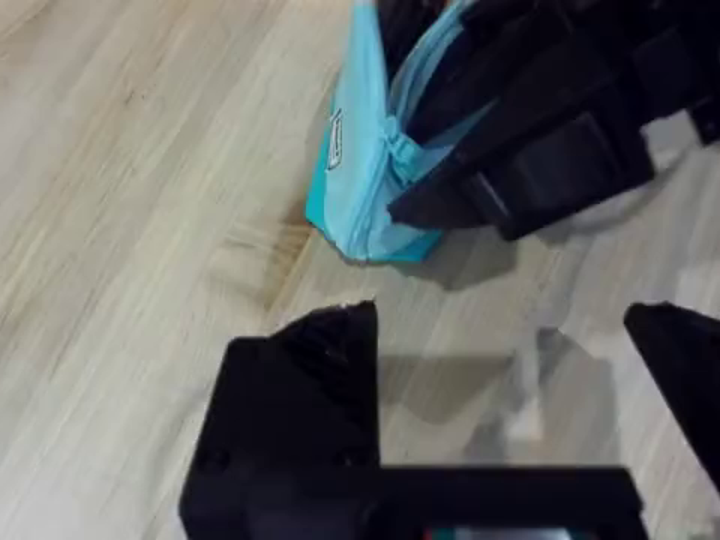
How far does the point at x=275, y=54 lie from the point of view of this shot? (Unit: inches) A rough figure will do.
14 inches

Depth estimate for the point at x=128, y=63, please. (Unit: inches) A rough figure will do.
14 inches

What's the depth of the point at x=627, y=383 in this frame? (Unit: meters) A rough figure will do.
0.31 meters

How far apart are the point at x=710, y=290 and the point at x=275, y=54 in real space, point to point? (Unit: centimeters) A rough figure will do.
31 centimeters

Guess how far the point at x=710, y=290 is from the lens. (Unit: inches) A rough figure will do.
13 inches

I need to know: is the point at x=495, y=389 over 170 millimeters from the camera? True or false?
true

